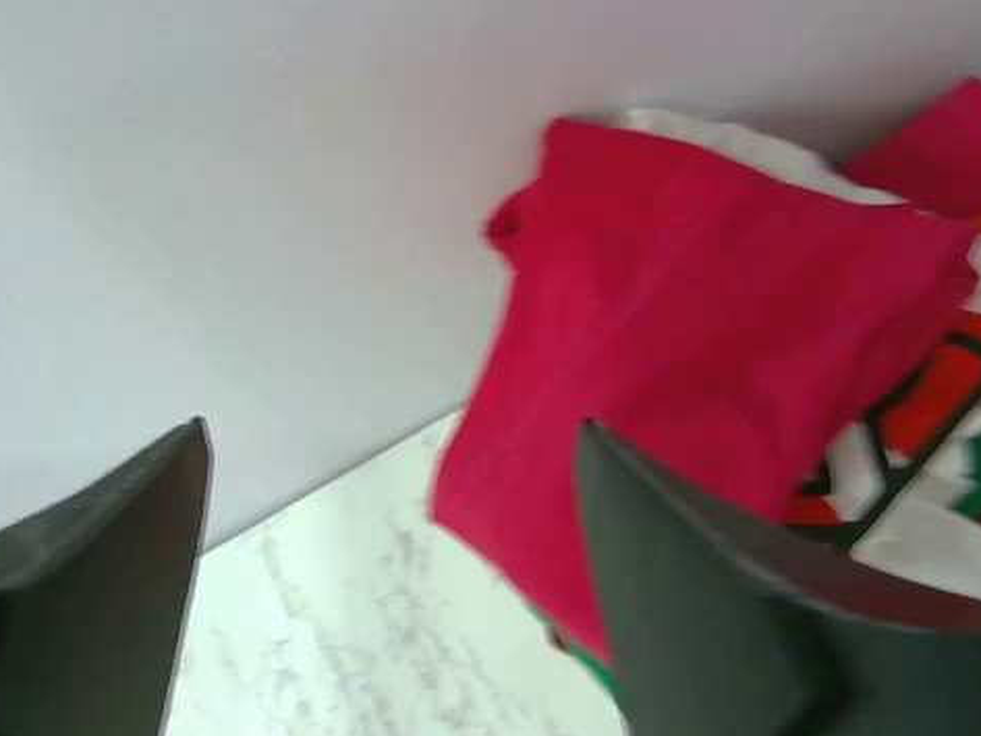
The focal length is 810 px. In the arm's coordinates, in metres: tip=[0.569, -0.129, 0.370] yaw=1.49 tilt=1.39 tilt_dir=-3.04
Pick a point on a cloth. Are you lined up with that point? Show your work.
Cloth: at (702, 305)
Spot straight below the gripper: (919, 603)
Gap right in the picture ≈ -0.018 m
Gap up in the picture ≈ 0.110 m
Picture right, in the arm's axes = (cos(yaw), sin(yaw)) = (cos(1.49), sin(1.49)) = (0.081, 0.997)
Picture up, in the arm's axes = (-sin(yaw), cos(yaw)) = (-0.997, 0.081)
Move = gap right · picture right + gap up · picture up = -0.018 · (0.081, 0.997) + 0.110 · (-0.997, 0.081) = (-0.111, -0.009) m
New position = tip + move = (0.569, -0.129) + (-0.111, -0.009) = (0.458, -0.138) m
Distance to move = √((-0.111)² + (-0.009)²) = 0.111 m
Lined up (within 0.02 m)? 0.111 ≥ 0.02, so no
